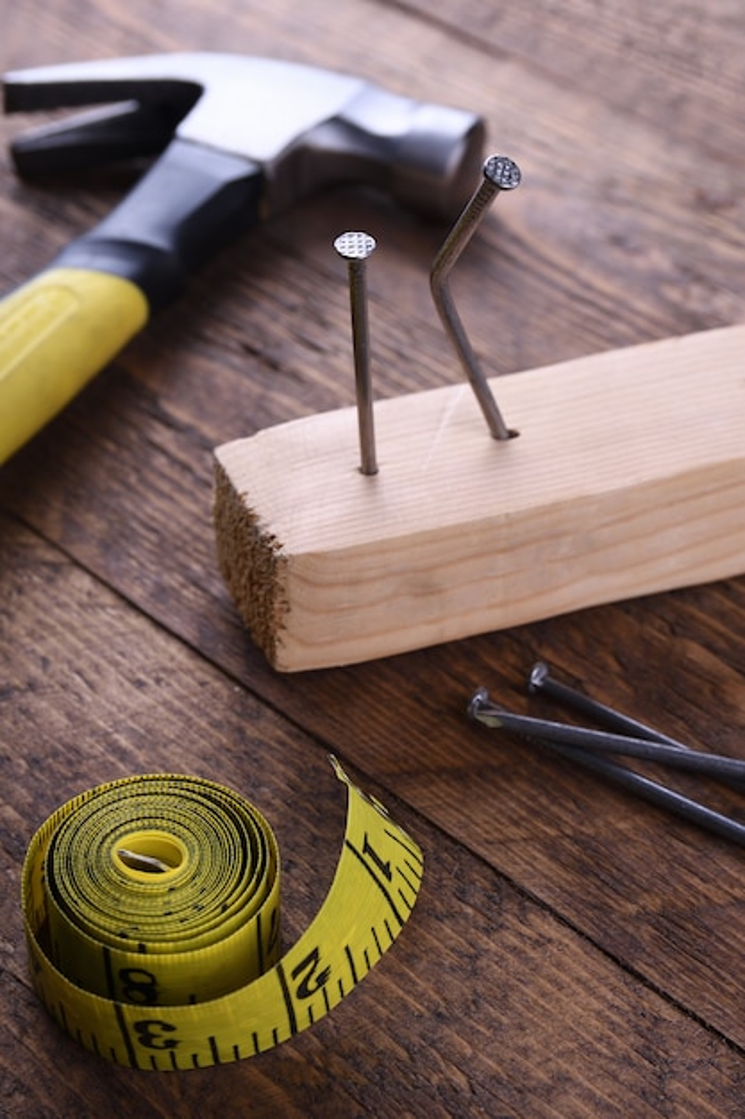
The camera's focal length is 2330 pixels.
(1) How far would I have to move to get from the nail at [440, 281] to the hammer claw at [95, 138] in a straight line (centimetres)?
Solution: That's roughly 13.9 centimetres.
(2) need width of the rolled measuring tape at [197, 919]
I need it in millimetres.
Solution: Just about 67 millimetres.
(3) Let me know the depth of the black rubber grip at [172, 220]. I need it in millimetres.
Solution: That's 512 millimetres.
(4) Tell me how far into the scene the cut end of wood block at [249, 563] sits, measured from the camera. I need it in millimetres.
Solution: Close to 453 millimetres.
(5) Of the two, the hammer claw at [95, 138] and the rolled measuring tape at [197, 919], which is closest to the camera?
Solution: It looks like the rolled measuring tape is nearer.
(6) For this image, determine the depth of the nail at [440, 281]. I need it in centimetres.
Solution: 44.3 centimetres from the camera.
